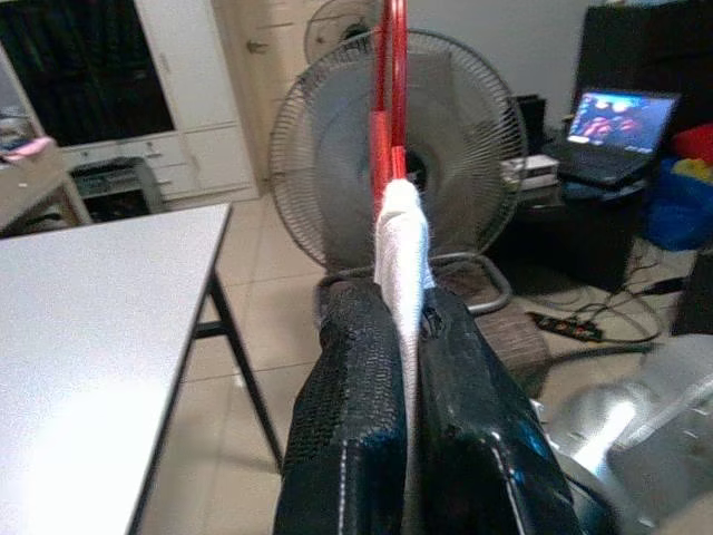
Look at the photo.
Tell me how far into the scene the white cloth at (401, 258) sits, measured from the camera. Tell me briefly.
Roughly 3.1 inches.
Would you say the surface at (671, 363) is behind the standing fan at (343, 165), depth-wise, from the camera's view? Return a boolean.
False
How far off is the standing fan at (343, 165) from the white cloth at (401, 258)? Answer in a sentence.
The distance is about 30.7 inches.
